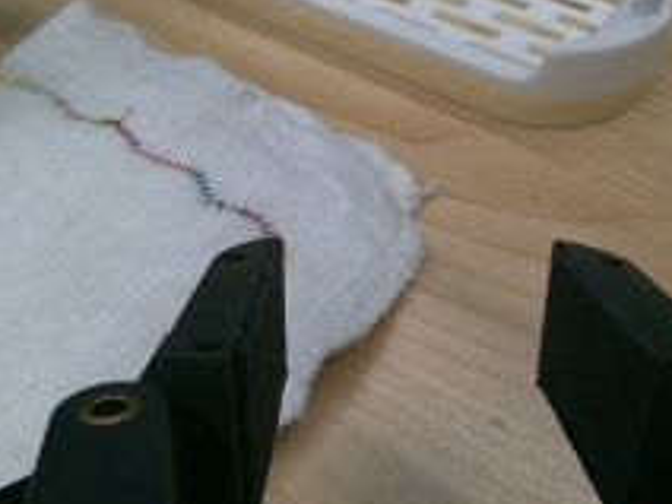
less depth (the point at (530, 369) vs the point at (207, 68)) = the point at (530, 369)
measured depth of the point at (109, 283) = 15.8 cm
line length the point at (207, 68) to the point at (109, 283) = 7.4 cm
the point at (594, 45)–the point at (530, 369) distance = 8.6 cm
distance the point at (334, 347) to the point at (331, 58) = 10.9 cm
closer to camera (the point at (334, 347) vs the point at (641, 156)) = the point at (334, 347)
the point at (331, 58) depth from viewpoint = 22.0 cm
the point at (594, 45) depth from viewpoint = 17.4 cm
